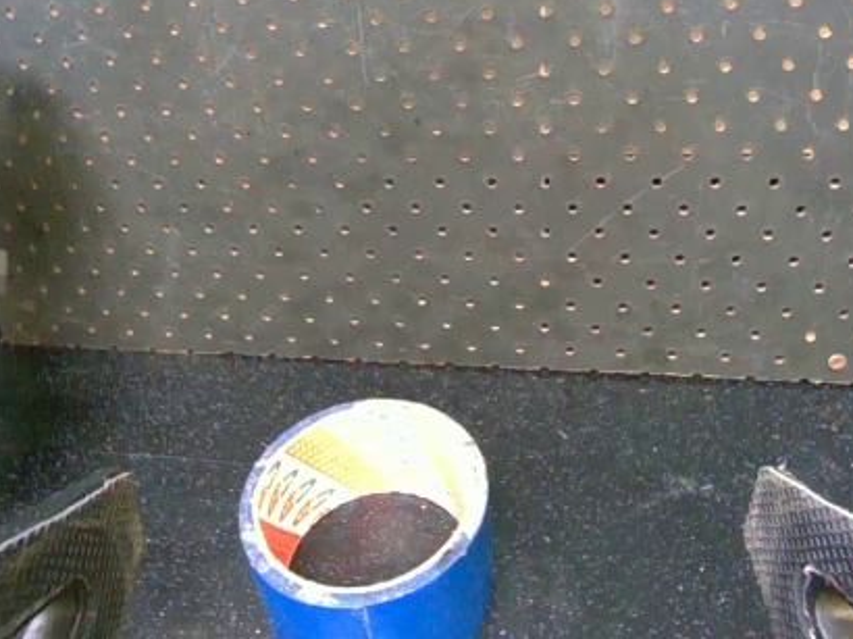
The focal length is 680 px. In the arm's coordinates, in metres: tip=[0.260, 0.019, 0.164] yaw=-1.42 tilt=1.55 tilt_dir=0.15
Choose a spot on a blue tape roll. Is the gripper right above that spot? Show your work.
Blue tape roll: pixel (377, 444)
Where the gripper would land: below the picture
Offset right in the picture ≈ -0.039 m
Offset up in the picture ≈ 0.131 m
Picture right, in the arm's axes = (cos(yaw), sin(yaw)) = (cos(-1.42), sin(-1.42)) = (0.150, -0.989)
Picture up, in the arm's axes = (-sin(yaw), cos(yaw)) = (0.989, 0.150)
Move = offset right × picture right + offset up × picture up = -0.039 × (0.150, -0.989) + 0.131 × (0.989, 0.150) = (0.124, 0.058) m
Goal = tip + move = (0.260, 0.019) + (0.124, 0.058) = (0.384, 0.077) m
Distance to move = √(0.124² + 0.058²) = 0.137 m
Lined up (within 0.02 m)? 0.137 ≥ 0.02, so no
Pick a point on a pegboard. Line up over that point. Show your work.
Pegboard: pixel (687, 136)
Where the gripper would land: below the picture
Offset right in the picture ≈ 0.104 m
Offset up in the picture ≈ 0.231 m
Picture right, in the arm's axes = (cos(yaw), sin(yaw)) = (cos(-1.42), sin(-1.42)) = (0.150, -0.989)
Picture up, in the arm's axes = (-sin(yaw), cos(yaw)) = (0.989, 0.150)
Move = offset right × picture right + offset up × picture up = 0.104 × (0.150, -0.989) + 0.231 × (0.989, 0.150) = (0.244, -0.068) m
Goal = tip + move = (0.260, 0.019) + (0.244, -0.068) = (0.504, -0.049) m
Distance to move = √(0.244² + (-0.068)²) = 0.253 m
Lined up before moving (within 0.02 m)? 0.253 ≥ 0.02, so no
